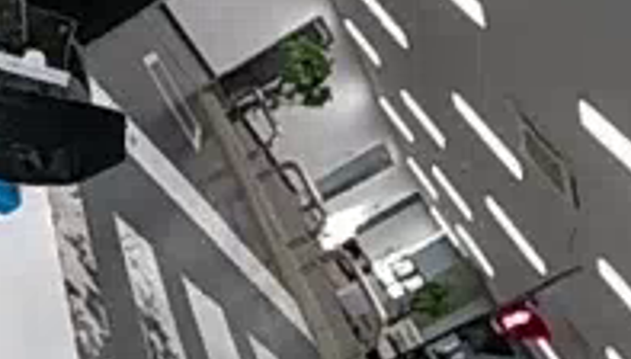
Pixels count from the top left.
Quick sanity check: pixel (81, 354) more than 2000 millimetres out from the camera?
yes
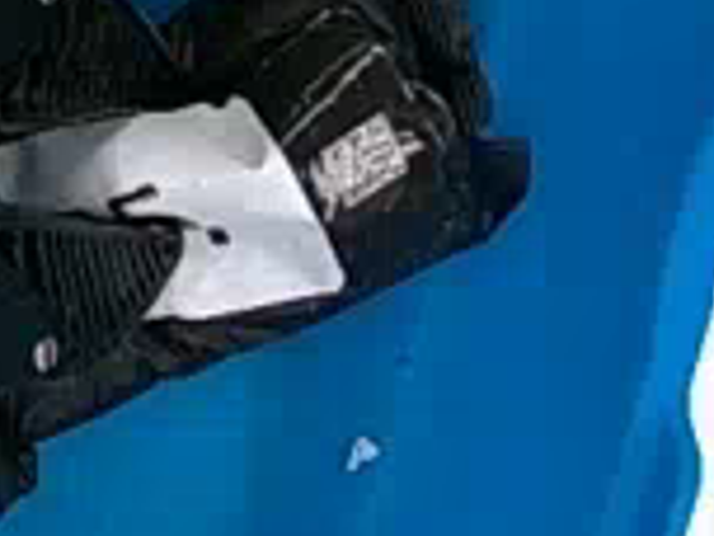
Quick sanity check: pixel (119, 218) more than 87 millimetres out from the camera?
yes
